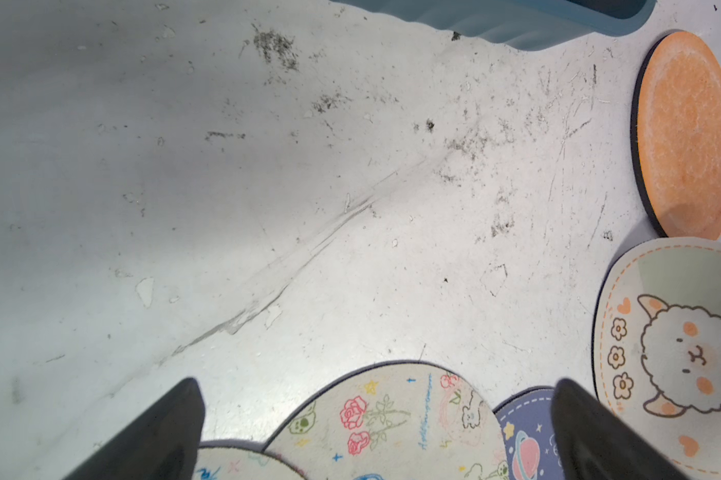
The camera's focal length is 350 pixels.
left/right distance from the fingertips to the white flower-print coaster at (395, 443)
[centimeters]
right: 0.7 cm
left/right distance from the fingertips to the orange coaster at (683, 98)
[centimeters]
right: 31.1 cm
What's the along-axis gap between the gripper tips and the white flower-print coaster at (395, 443)? [centimeters]
about 5.8 cm
How far forward along the gripper's pointing direction does the orange coaster at (683, 98) sit relative to the gripper's fingertips? [centimeters]
about 30.3 cm
image from the wrist: is it up or down to get on the white flower-print coaster at (395, 443)
down
